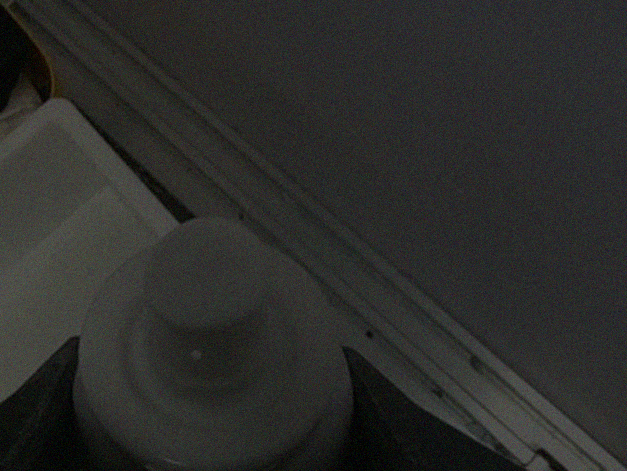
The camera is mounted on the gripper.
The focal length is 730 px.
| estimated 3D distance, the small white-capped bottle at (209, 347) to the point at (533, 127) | 219 millimeters |
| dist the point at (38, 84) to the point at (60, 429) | 448 millimeters |
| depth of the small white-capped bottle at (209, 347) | 94 millimeters |
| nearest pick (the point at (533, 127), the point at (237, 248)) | the point at (237, 248) |
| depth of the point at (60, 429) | 98 millimeters |
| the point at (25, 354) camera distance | 301 millimeters |
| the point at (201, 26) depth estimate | 478 millimeters |
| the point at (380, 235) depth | 521 millimeters |
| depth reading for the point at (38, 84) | 496 millimeters |
